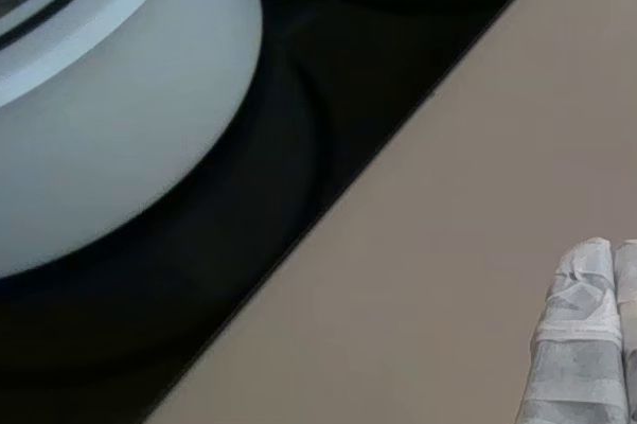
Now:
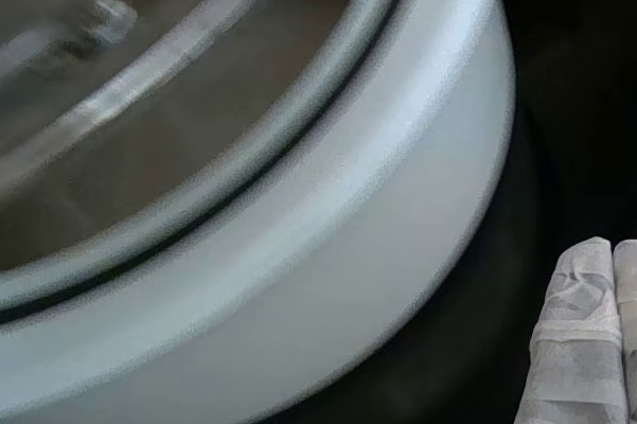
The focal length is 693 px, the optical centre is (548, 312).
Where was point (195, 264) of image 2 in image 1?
[19, 54]
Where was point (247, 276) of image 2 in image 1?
[58, 60]
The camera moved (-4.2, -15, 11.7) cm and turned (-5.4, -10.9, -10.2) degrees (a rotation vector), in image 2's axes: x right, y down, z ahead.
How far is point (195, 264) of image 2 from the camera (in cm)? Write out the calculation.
In image 1: (19, 54)
Lens distortion: small
With the camera's turn undone = (19, 54) rotated by (5.4, 10.9, 10.2) degrees = (239, -64)
Parallax in y = -64 − 264 = -328 px
Pixels from centre = -64 − 312 = -376 px
Depth = (focal length × move down − pixels from centre × move ahead) ÷ parallax = (693 × (-15) − (-376) × 11.7) ÷ (-328) = (-10395 − (-4399.2)) ÷ (-328) = -5995.8 ÷ (-328) = 18.3 cm
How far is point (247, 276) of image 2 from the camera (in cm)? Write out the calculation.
In image 1: (58, 60)
Lens distortion: small
With the camera's turn undone = (58, 60) rotated by (5.4, 10.9, 10.2) degrees = (270, -55)
Parallax in y = -55 − 276 = -331 px
Pixels from centre = -55 − 312 = -367 px
Depth = (focal length × move down − pixels from centre × move ahead) ÷ parallax = (693 × (-15) − (-367) × 11.7) ÷ (-331) = (-10395 − (-4293.9)) ÷ (-331) = -6101.1 ÷ (-331) = 18.4 cm
